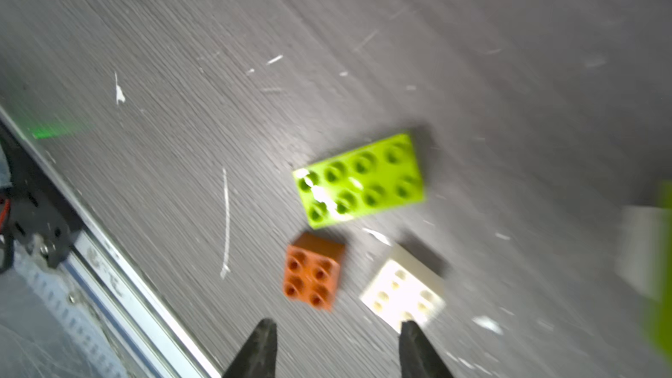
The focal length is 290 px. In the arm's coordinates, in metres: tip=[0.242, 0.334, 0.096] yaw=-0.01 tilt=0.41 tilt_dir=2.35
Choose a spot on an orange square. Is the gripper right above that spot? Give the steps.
Orange square: pixel (314, 277)
Spot straight below the gripper: (396, 254)
Gap right in the picture ≈ -0.044 m
Gap up in the picture ≈ -0.016 m
Picture right, in the arm's axes = (cos(yaw), sin(yaw)) = (cos(-0.01), sin(-0.01)) = (1.000, -0.010)
Picture up, in the arm's axes = (-sin(yaw), cos(yaw)) = (0.010, 1.000)
Move = gap right × picture right + gap up × picture up = -0.044 × (1.000, -0.010) + (-0.016) × (0.010, 1.000) = (-0.044, -0.016) m
New position = tip + move = (0.242, 0.334) + (-0.044, -0.016) = (0.198, 0.318) m
Length of the move = √((-0.044)² + (-0.016)²) = 0.047 m
Lined up (within 0.02 m)? 0.047 ≥ 0.02, so no
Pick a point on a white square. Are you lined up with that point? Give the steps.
White square: pixel (404, 293)
Spot straight below the gripper: (396, 254)
Gap right in the picture ≈ 0.005 m
Gap up in the picture ≈ -0.018 m
Picture right, in the arm's axes = (cos(yaw), sin(yaw)) = (cos(-0.01), sin(-0.01)) = (1.000, -0.010)
Picture up, in the arm's axes = (-sin(yaw), cos(yaw)) = (0.010, 1.000)
Move = gap right × picture right + gap up × picture up = 0.005 × (1.000, -0.010) + (-0.018) × (0.010, 1.000) = (0.005, -0.018) m
New position = tip + move = (0.242, 0.334) + (0.005, -0.018) = (0.247, 0.316) m
Length of the move = √(0.005² + (-0.018)²) = 0.019 m
Lined up (within 0.02 m)? 0.019 < 0.02, so yes
